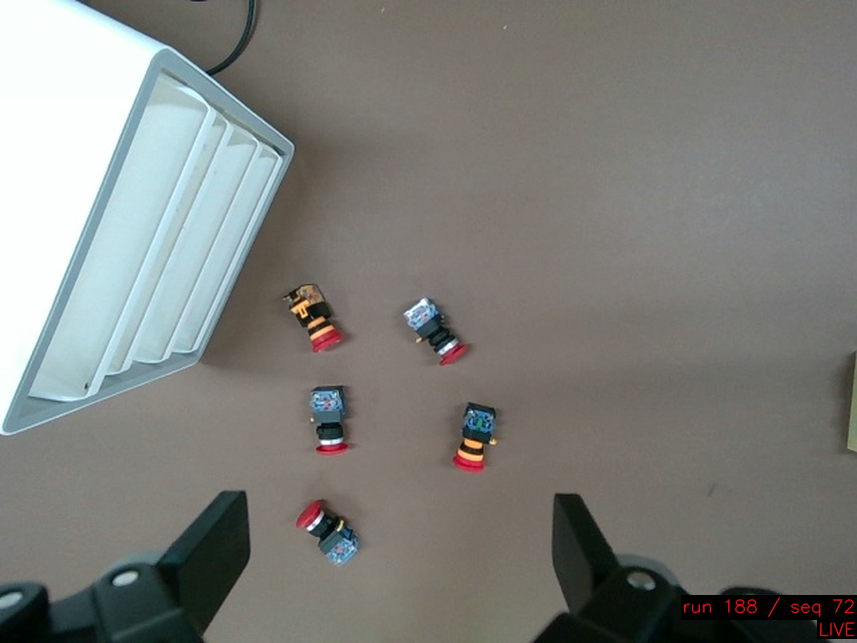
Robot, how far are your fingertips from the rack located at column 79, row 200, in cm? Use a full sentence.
The Euclidean distance from the gripper fingertips to the rack located at column 79, row 200 is 30.9 cm.
